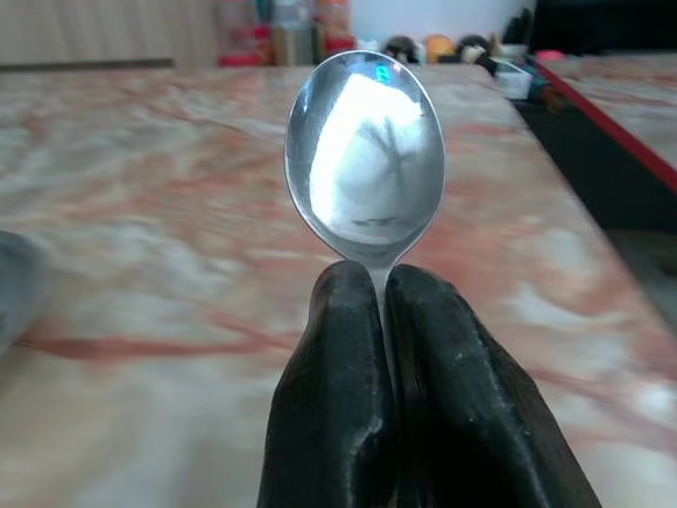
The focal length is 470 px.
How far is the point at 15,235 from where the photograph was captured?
0.263 meters

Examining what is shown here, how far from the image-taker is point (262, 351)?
23.7 cm

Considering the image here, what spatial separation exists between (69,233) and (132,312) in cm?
12.7

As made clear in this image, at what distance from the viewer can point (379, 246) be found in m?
0.115

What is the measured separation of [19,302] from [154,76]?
2.293 feet

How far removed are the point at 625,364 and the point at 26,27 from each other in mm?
1209

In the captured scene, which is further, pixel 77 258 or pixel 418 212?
pixel 77 258

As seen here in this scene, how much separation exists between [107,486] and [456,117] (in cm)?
52.2

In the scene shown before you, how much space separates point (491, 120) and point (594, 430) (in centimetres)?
43.7

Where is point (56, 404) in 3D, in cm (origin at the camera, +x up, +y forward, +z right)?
(-6.8, 21.0, -12.8)

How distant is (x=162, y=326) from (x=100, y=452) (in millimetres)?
76

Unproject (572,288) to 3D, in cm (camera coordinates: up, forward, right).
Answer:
(-2.0, 27.8, 13.7)

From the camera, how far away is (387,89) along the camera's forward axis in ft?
0.414

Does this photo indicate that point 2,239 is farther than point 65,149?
No

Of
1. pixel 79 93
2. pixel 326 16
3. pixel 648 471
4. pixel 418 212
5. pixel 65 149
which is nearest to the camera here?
pixel 418 212

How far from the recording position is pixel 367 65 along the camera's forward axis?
12.7 cm

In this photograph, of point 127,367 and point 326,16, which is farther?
point 326,16

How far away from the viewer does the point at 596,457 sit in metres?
0.186

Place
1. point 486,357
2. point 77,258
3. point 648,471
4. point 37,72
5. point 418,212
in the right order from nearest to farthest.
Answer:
1. point 486,357
2. point 418,212
3. point 648,471
4. point 77,258
5. point 37,72

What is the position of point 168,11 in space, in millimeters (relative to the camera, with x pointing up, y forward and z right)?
(484, 922, -340)

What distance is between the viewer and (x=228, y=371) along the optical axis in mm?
226

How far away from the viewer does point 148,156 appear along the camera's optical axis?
1.578 feet

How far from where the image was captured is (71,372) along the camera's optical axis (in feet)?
0.741
